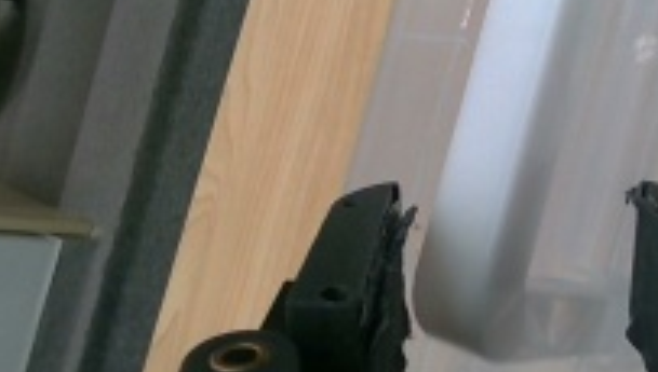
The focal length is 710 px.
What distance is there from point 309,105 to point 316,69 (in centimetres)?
2.3

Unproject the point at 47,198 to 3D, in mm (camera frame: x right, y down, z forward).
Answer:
(-612, 30, 1683)

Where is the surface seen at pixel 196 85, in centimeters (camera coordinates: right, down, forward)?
(-25.3, -19.7, 145.4)

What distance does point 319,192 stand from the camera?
44.1 centimetres

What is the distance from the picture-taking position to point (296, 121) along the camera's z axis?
0.460 metres

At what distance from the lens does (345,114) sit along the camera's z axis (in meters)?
0.436

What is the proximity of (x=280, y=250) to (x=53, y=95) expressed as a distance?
1.419 meters

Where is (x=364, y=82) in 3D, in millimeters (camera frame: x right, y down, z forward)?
(23, -63, 432)

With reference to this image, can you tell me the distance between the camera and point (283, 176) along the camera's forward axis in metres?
0.460

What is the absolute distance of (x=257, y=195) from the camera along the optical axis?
0.472 m

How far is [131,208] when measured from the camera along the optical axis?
152.4 cm

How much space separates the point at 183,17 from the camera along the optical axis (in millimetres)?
1505

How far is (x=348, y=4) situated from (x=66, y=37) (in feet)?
4.689

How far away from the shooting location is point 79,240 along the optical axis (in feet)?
5.048

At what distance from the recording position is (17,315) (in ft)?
4.855

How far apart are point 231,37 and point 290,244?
3.377 feet

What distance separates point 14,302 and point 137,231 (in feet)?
0.851
